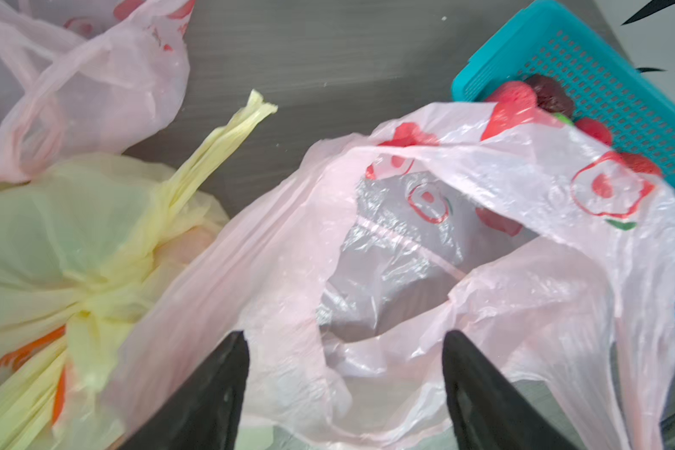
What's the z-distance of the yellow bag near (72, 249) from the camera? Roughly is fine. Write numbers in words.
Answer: seventeen centimetres
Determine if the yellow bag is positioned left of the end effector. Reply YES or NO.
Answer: YES
